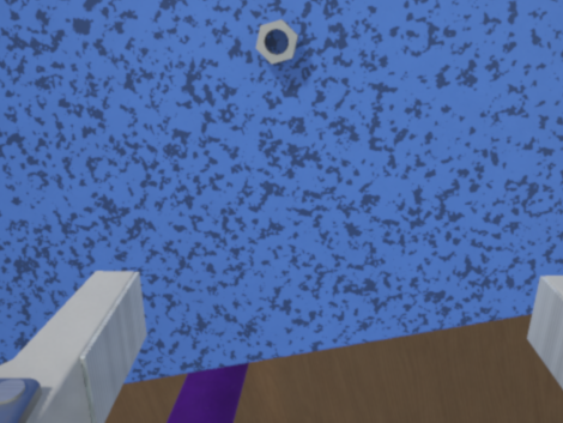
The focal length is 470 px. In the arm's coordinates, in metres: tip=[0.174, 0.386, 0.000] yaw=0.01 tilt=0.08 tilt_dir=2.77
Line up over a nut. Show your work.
Nut: at (265, 48)
Spot straight below the gripper: (337, 200)
Gap right in the image ~ -0.026 m
Gap up in the image ~ 0.055 m
Image right, in the arm's axes = (cos(yaw), sin(yaw)) = (cos(0.01), sin(0.01)) = (1.000, 0.010)
Image up, in the arm's axes = (-sin(yaw), cos(yaw)) = (-0.010, 1.000)
Move = gap right * image right + gap up * image up = -0.026 * (1.000, 0.010) + 0.055 * (-0.010, 1.000) = (-0.027, 0.055) m
Target = tip + move = (0.174, 0.386) + (-0.027, 0.055) = (0.147, 0.441) m
Length of the move = sqrt((-0.027)**2 + 0.055**2) = 0.061 m
Lined up before the move (within 0.02 m)? 0.061 >= 0.02, so no
